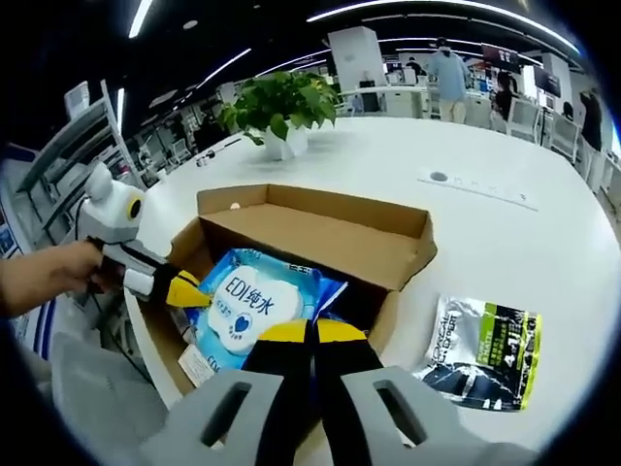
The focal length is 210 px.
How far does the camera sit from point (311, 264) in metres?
0.17

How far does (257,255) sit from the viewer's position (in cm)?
19.1

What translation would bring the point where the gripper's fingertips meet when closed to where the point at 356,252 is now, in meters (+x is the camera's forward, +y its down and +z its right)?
(0.061, -0.033, 0.031)

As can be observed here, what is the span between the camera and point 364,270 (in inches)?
6.06

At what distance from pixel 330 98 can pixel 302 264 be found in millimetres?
567

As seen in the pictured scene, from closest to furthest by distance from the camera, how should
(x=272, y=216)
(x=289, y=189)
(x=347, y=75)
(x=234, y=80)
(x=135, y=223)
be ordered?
(x=135, y=223) → (x=272, y=216) → (x=289, y=189) → (x=347, y=75) → (x=234, y=80)

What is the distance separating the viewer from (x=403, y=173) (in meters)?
0.41

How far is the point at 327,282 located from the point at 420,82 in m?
5.48

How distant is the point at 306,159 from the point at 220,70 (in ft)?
20.41

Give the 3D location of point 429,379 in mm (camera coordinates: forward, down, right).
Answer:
(128, 139, 110)

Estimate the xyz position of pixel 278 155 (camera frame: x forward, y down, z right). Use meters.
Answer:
(0.631, -0.240, -0.106)

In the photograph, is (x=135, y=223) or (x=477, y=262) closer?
(x=135, y=223)

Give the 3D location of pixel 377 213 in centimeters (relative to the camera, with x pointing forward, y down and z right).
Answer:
(27.4, -2.3, 9.2)

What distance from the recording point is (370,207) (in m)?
0.28

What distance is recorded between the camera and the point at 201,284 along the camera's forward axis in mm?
202

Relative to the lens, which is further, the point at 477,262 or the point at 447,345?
the point at 477,262

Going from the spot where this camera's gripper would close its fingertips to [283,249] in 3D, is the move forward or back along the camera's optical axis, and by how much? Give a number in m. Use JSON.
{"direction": "forward", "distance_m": 0.055}

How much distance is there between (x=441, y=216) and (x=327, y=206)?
190 mm

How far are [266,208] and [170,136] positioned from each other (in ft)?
20.84

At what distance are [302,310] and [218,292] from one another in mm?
90

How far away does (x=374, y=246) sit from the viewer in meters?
0.21

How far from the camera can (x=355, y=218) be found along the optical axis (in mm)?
296

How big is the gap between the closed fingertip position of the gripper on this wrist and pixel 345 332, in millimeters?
38

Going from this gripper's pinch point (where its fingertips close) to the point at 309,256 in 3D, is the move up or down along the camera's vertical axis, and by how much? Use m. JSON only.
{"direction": "up", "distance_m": 0.032}

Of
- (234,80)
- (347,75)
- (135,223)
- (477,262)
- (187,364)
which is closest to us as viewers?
(187,364)

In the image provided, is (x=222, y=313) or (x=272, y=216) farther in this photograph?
(x=272, y=216)

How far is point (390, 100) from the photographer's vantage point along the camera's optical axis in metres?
2.37
